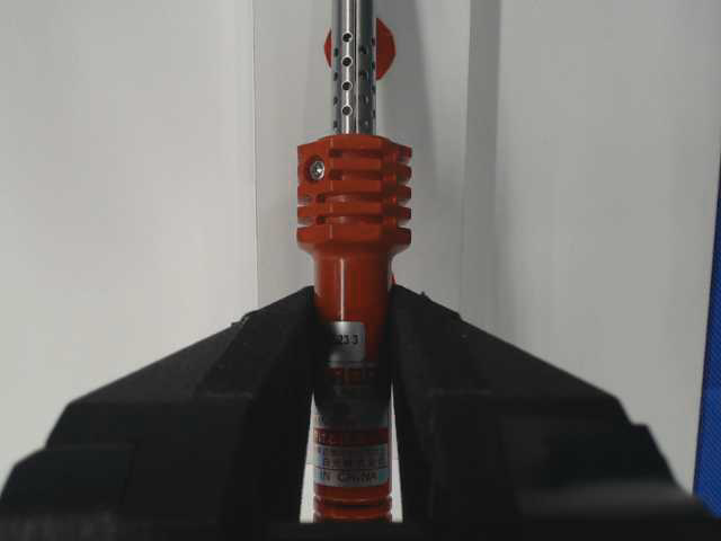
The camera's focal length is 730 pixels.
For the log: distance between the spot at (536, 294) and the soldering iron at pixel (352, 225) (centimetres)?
The soldering iron at pixel (352, 225) lies at a distance from the spot at (536, 294) of about 9.2 centimetres.

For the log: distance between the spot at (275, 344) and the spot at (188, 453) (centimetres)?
The spot at (188, 453) lies at a distance from the spot at (275, 344) of about 3.7 centimetres.

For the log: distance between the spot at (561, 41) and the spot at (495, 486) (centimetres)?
The spot at (495, 486) lies at a distance from the spot at (561, 41) of about 16.7 centimetres.

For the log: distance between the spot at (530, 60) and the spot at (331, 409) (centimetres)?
The spot at (331, 409) lies at a distance from the spot at (530, 60) of about 11.8 centimetres.

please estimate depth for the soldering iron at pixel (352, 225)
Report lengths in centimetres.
The depth of the soldering iron at pixel (352, 225) is 14.5 centimetres.

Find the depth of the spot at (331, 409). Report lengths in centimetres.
From the viewpoint of this photo, the spot at (331, 409) is 14.5 centimetres away.

